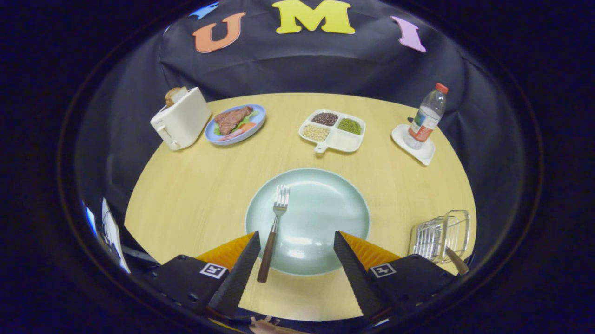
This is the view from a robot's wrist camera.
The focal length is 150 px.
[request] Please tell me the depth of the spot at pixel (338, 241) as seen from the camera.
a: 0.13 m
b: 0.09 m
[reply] a
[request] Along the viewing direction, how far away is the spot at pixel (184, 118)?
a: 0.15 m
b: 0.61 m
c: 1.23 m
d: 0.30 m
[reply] d
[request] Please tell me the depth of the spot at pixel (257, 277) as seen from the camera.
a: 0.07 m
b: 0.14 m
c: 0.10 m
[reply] b
